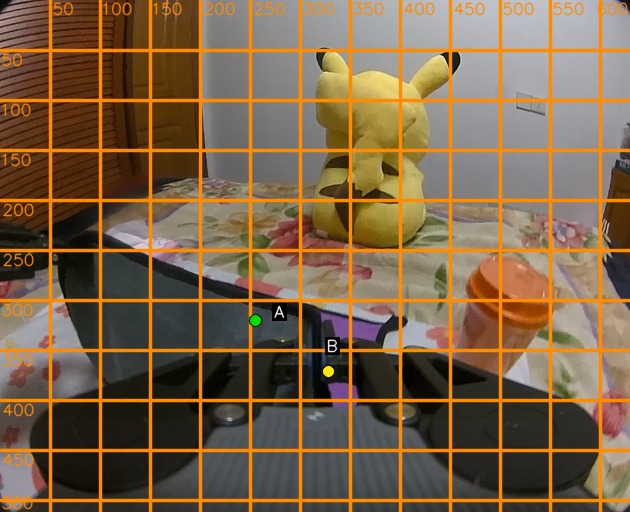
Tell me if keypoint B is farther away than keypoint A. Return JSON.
{"value": false}
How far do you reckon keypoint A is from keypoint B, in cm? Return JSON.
{"value_cm": 8.1}
